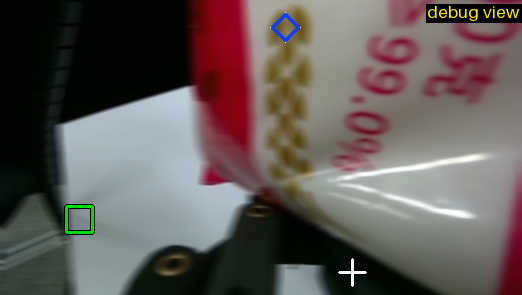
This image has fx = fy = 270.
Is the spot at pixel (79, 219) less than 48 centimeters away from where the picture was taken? Yes
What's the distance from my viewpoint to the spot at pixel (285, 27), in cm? ~5.6 centimeters
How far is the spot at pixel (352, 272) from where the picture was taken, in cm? ~6.0 centimeters
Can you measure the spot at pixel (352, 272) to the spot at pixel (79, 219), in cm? ~25.0 centimeters
